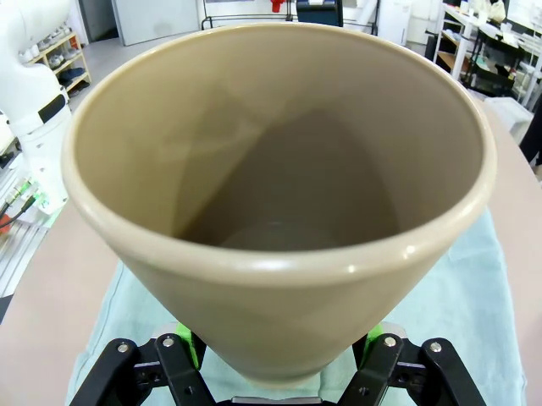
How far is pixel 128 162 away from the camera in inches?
3.51

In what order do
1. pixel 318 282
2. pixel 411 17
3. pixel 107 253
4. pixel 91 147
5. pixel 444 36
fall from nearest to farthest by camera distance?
pixel 318 282, pixel 91 147, pixel 107 253, pixel 444 36, pixel 411 17

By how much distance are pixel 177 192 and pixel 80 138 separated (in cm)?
5.6

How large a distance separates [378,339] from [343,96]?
0.09 m

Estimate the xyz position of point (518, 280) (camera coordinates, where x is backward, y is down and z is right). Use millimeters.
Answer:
(-217, 66, 228)

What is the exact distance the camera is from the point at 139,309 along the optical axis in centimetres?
21.0

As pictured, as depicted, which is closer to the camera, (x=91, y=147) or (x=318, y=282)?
(x=318, y=282)

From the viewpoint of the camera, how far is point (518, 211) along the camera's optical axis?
0.27 meters

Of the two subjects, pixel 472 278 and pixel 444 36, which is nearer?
pixel 472 278

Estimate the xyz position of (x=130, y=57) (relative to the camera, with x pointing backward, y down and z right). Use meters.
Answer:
(-2.935, -1.736, -1.635)

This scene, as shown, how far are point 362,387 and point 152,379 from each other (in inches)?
2.70

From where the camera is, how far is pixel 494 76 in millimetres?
1736

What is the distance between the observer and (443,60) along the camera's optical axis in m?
2.23

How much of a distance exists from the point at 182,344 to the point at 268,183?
77mm

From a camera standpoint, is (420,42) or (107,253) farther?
(420,42)

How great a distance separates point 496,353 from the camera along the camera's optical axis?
17.6cm

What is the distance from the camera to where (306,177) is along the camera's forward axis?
13.2cm

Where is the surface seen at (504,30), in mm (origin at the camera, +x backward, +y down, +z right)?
(-1654, -1436, 1846)

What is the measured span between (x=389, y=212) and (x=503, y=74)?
2.58m

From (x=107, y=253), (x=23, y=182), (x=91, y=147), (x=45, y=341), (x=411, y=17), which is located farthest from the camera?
(x=411, y=17)

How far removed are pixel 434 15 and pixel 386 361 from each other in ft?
12.50

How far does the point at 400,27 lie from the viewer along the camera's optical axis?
274.8cm

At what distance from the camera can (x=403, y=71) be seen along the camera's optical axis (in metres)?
0.09
